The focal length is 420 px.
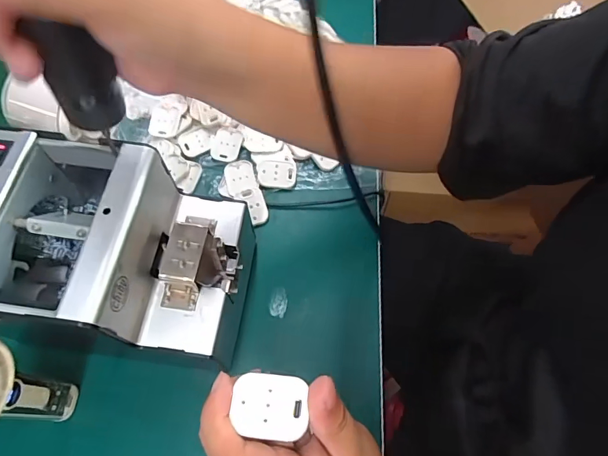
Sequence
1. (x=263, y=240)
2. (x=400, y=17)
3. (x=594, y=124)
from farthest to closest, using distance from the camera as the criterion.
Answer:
(x=400, y=17) > (x=263, y=240) > (x=594, y=124)

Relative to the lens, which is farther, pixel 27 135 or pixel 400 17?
pixel 400 17

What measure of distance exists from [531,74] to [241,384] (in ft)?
0.801

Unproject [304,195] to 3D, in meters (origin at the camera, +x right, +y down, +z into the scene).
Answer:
(0.001, -0.034, 0.431)

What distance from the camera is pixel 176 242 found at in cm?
29.9

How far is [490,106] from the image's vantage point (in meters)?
0.277

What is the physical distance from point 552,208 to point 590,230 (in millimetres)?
28

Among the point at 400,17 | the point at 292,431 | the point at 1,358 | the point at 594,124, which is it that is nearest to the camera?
the point at 292,431

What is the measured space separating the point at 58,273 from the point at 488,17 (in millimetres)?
590

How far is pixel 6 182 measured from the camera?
0.911ft

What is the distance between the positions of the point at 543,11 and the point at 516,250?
0.412 metres

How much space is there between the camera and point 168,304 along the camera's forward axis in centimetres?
30.3

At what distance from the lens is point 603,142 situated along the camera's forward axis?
226 millimetres

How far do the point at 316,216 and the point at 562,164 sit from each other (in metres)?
0.227

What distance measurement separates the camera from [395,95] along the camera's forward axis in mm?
282

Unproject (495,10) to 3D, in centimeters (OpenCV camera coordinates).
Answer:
(25.3, -28.6, 55.2)

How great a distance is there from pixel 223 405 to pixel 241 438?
18mm

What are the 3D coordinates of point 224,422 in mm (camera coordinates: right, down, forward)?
(-39, 95, 204)

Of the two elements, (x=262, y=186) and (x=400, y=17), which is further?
(x=400, y=17)

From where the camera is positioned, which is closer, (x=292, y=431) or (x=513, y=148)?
(x=292, y=431)

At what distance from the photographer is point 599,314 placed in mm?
232

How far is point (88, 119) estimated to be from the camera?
23.2cm

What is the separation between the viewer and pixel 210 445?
0.199 metres
